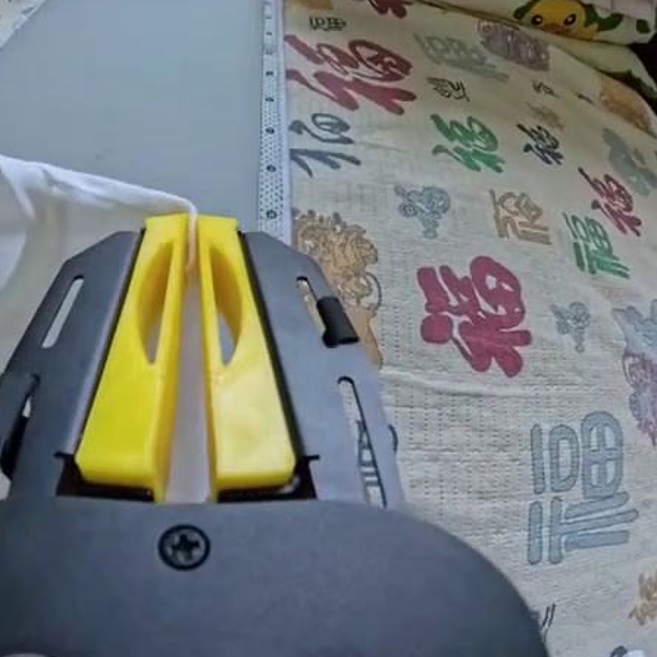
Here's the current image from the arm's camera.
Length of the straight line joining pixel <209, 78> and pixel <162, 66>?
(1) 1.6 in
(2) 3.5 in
(2) 3.5 in
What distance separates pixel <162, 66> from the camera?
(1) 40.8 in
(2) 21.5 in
(2) 21.5 in
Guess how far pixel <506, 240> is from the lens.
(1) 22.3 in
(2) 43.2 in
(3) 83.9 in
(1) 22.3 in
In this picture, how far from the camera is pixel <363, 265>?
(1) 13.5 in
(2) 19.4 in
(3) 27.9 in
(2) 19.4 in
